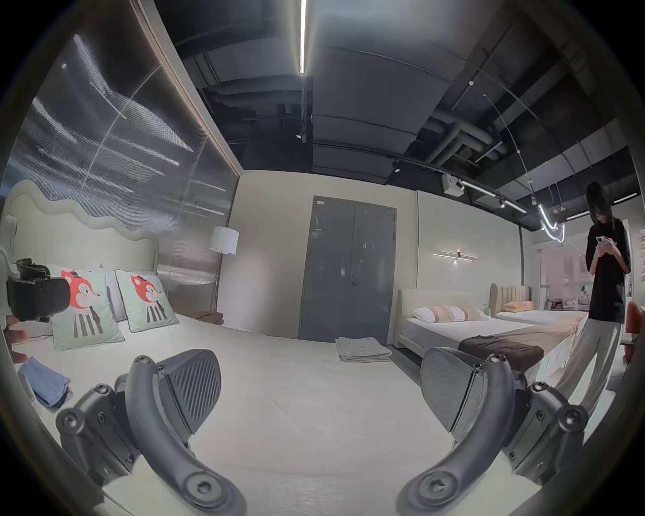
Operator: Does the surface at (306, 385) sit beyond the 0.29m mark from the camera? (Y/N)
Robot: Y
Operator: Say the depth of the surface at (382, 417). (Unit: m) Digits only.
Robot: 0.461
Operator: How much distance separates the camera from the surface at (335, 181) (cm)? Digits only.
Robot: 313.8
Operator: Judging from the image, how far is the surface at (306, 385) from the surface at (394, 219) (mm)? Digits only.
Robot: 3020
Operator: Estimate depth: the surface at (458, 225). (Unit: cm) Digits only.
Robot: 315.0
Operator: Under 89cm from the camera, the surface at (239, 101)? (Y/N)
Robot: N
